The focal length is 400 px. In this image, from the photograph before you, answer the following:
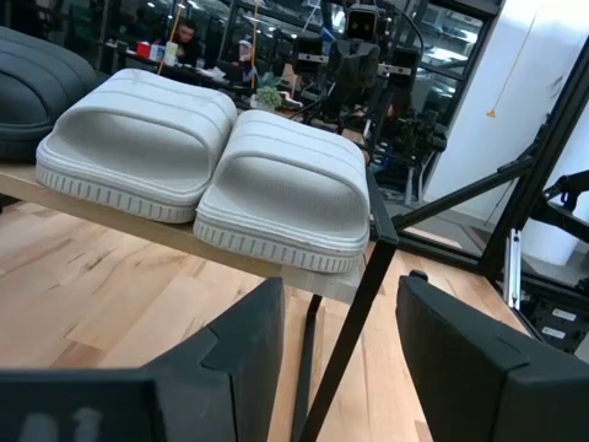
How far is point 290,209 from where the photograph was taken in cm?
22.2

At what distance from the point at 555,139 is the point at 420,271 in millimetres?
336

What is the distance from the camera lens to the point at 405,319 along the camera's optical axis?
9.5cm

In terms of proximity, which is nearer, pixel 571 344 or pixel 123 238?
pixel 123 238

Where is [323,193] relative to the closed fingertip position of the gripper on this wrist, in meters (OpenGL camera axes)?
(0.002, 0.035, -0.110)

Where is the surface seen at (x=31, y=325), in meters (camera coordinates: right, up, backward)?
(-0.213, -0.085, -0.326)

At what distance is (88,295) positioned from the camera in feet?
1.263

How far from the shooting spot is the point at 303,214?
22.2cm

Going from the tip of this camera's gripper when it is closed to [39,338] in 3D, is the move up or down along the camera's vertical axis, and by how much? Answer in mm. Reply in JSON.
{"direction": "down", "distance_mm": 72}

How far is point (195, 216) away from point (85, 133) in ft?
0.250

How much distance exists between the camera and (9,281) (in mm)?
367

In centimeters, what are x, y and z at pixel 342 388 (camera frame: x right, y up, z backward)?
(4.5, -15.5, -36.4)

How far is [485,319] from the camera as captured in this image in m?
0.075

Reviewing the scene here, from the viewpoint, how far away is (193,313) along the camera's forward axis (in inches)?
16.02

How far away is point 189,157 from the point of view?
22.8cm

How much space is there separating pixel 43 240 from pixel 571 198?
1.063 m

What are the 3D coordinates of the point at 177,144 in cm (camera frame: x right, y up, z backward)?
(-6.6, 4.3, -22.5)

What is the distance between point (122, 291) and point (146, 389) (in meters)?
0.408

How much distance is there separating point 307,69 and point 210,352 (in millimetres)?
630

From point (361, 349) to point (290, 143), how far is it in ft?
0.906

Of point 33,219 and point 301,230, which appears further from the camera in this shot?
point 33,219

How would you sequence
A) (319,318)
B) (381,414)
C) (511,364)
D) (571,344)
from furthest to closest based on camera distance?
(571,344), (319,318), (381,414), (511,364)

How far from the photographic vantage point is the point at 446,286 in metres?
0.688

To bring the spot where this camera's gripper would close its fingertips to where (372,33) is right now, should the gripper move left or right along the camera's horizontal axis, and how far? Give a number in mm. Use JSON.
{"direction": "right", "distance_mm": 105}

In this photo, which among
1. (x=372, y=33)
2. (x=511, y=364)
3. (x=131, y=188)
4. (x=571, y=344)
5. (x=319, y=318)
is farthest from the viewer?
(x=571, y=344)

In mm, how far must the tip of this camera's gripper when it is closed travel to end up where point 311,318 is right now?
361

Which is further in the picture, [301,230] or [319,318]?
[319,318]
